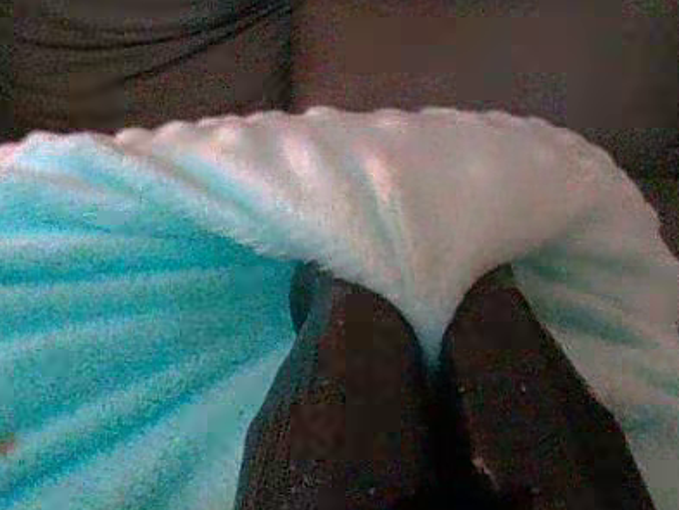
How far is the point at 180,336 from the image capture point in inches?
4.09

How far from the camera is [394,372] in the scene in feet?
0.224

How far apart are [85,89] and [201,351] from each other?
100.6 centimetres

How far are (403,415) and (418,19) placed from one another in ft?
2.989

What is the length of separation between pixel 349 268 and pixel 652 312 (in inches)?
2.69

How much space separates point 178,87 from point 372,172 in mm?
967

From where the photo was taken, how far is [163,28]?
3.182 feet

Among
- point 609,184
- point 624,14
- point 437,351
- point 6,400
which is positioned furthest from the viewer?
point 624,14

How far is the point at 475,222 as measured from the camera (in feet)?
0.286

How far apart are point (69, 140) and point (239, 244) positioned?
0.119 ft

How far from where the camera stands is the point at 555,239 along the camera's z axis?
0.105 metres

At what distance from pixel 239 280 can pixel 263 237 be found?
1.7 cm

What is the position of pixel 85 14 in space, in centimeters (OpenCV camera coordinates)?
(-36.0, -34.0, 97.7)

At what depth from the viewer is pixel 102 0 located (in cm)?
96.4

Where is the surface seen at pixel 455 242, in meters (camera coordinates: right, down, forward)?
(0.014, -0.001, 0.082)

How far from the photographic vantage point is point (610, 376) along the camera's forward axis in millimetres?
106

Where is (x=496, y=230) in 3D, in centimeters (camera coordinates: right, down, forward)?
(2.0, -0.3, 8.9)

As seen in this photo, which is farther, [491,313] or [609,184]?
[609,184]

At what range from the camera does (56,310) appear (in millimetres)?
101

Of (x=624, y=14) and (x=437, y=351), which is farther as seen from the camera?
(x=624, y=14)

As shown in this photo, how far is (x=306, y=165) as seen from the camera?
9.2 centimetres

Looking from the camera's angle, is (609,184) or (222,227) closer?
(222,227)

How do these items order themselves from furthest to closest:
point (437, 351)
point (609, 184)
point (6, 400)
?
point (609, 184) → point (6, 400) → point (437, 351)
